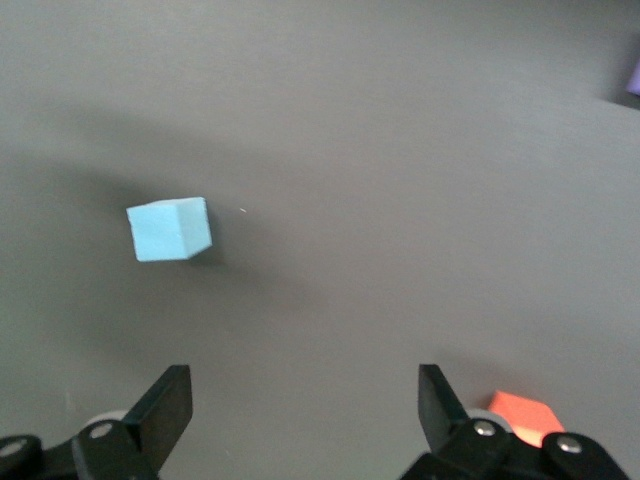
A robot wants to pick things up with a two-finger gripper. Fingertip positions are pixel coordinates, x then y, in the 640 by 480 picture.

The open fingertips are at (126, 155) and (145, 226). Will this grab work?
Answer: No

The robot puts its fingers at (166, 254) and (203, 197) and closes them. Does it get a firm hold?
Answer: No

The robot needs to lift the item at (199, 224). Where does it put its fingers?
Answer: [[168, 189], [175, 263]]

